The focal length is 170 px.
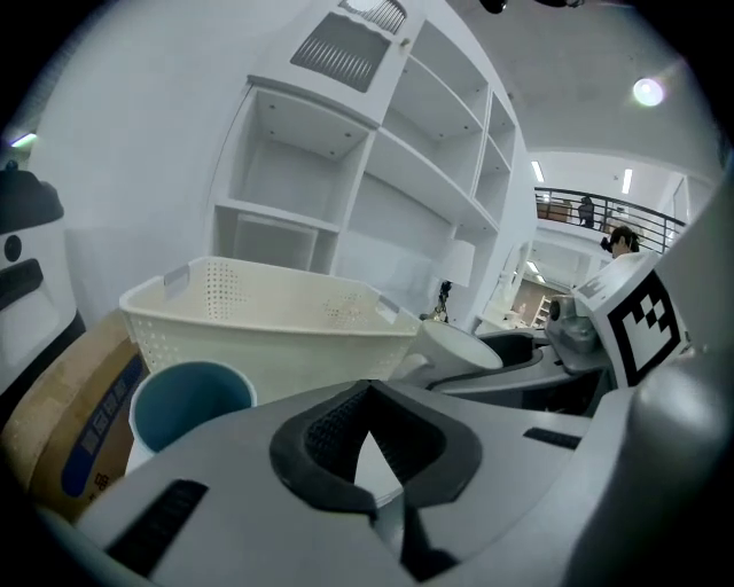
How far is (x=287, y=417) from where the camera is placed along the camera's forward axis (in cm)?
5.8

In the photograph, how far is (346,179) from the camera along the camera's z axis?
376 mm

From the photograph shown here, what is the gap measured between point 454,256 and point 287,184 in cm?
65.6

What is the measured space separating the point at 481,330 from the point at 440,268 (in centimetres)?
105.0

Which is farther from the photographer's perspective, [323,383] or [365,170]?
[365,170]

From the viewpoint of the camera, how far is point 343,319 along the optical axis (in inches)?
17.03

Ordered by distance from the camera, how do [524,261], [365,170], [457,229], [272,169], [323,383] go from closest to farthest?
[323,383], [272,169], [365,170], [457,229], [524,261]

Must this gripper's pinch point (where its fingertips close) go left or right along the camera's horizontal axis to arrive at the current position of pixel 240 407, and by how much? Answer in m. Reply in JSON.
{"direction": "left", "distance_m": 0.109}

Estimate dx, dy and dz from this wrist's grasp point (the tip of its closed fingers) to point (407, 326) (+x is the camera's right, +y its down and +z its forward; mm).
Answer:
(57, -6, 162)

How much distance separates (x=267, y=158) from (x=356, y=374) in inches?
24.24

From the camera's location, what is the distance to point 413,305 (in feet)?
3.030

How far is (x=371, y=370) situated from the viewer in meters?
0.202

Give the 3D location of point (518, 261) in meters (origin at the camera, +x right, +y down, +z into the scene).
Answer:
(1.715, -0.394, 1.575)

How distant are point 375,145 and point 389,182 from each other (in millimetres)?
246

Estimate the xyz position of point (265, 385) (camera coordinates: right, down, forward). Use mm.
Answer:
(-103, 90, 149)

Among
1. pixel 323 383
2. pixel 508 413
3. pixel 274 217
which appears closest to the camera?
pixel 508 413

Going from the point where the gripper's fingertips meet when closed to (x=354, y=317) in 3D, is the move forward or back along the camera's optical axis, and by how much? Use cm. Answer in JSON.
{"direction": "forward", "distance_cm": 31.4}

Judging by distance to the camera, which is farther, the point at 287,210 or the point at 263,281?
the point at 287,210

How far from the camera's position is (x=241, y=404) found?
0.103 m

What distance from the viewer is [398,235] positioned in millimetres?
724

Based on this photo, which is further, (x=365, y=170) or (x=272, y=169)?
(x=365, y=170)

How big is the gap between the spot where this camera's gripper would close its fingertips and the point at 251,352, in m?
0.110

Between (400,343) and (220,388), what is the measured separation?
186 mm

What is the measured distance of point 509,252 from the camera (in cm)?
132.1

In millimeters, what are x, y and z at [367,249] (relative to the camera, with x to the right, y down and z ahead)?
(1, -190, 681)

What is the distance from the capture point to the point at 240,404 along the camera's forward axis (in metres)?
0.104

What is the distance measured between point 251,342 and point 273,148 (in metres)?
0.583
